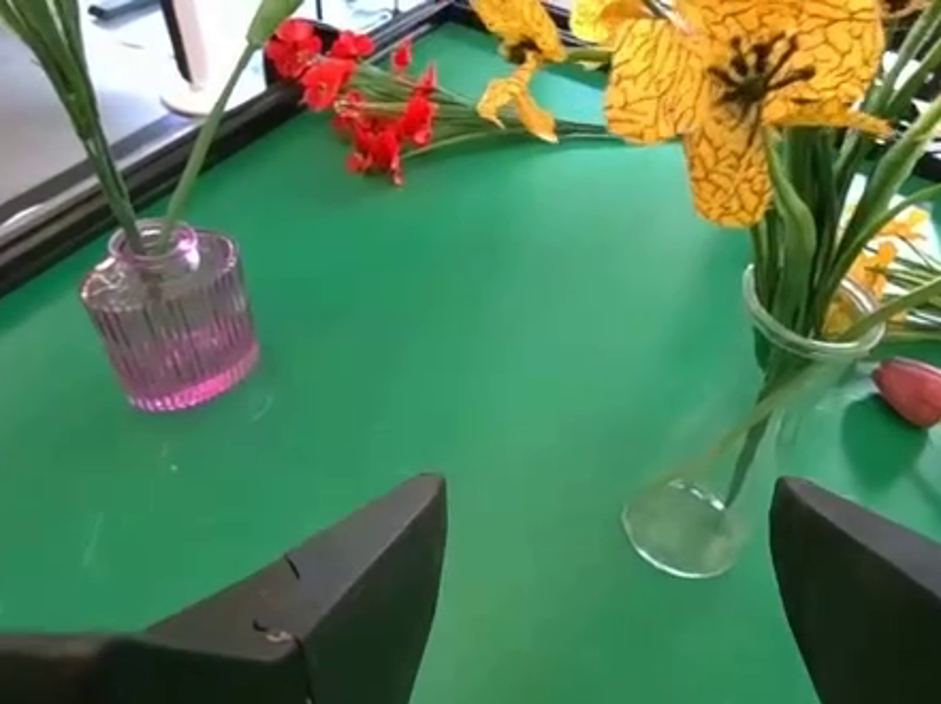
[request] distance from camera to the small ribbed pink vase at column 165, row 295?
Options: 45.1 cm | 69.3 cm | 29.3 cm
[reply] 29.3 cm
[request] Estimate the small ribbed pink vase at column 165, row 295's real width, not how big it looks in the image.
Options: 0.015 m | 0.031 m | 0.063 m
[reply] 0.063 m
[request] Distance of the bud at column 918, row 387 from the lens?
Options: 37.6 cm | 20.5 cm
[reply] 37.6 cm
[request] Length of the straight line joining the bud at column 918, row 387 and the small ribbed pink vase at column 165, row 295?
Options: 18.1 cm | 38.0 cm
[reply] 38.0 cm
